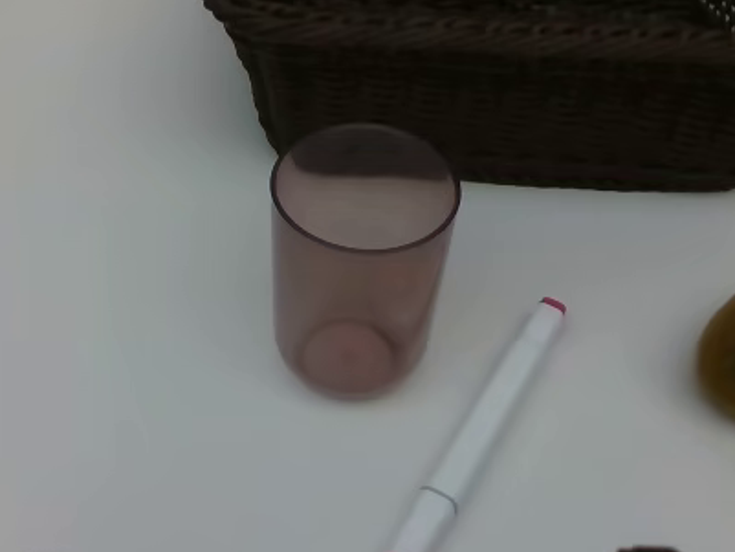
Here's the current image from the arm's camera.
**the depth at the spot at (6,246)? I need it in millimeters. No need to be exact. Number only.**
520

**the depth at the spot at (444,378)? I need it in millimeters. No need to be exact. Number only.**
488

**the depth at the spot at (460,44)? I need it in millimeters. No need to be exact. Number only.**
487

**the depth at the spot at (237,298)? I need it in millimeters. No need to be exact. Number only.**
509

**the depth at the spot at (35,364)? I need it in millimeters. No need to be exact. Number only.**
474

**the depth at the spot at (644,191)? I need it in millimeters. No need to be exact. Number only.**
579

